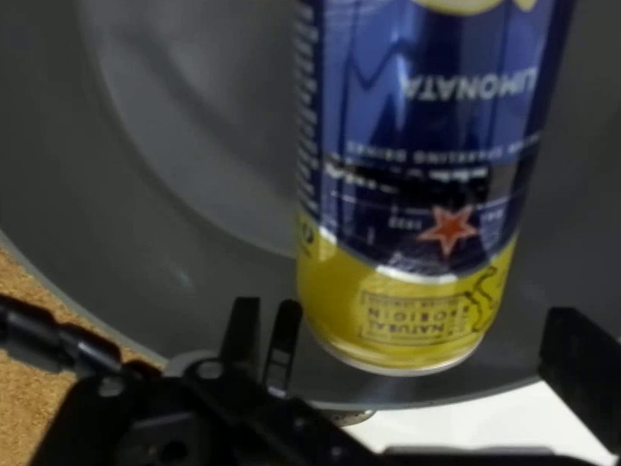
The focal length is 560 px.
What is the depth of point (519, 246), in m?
0.175
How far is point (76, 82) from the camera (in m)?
0.161
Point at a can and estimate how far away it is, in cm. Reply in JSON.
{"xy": [427, 62], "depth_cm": 9.9}
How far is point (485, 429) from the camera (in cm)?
27.4
